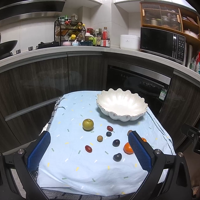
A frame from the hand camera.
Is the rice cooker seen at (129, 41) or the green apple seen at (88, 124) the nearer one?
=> the green apple
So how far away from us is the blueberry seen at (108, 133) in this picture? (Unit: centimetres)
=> 35.9 cm
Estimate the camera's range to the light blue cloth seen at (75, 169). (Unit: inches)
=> 9.5 in
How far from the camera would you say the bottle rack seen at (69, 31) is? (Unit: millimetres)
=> 831 mm
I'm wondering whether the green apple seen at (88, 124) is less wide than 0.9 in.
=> no
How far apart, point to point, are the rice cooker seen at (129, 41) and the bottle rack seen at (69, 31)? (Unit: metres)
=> 0.683 m
